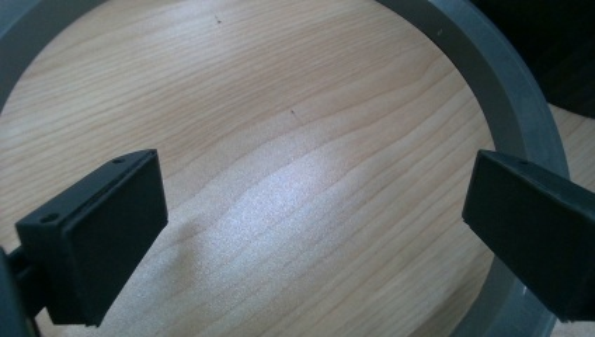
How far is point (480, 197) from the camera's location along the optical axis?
0.287 feet

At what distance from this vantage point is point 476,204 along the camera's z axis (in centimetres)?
8.9

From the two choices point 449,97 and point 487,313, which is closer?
point 487,313

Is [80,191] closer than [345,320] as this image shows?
Yes

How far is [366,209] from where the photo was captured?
13.0cm

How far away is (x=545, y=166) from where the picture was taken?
0.129 metres

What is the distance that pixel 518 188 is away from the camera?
0.075 m

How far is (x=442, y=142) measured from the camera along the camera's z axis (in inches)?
5.90

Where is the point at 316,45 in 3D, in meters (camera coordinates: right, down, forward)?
(0.011, -0.068, 0.168)

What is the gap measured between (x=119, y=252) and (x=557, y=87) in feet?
0.689

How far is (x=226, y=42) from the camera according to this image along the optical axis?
0.162 meters

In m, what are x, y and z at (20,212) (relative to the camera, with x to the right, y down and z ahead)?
(-0.104, 0.017, 0.113)

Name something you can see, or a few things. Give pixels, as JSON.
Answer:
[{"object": "grey ring", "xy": [517, 120]}]

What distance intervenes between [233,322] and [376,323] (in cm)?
5.2

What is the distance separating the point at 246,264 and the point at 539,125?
5.61 inches

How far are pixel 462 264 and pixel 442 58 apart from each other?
117 mm

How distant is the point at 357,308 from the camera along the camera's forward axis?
113 mm

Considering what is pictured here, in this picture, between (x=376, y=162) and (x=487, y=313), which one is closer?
(x=487, y=313)
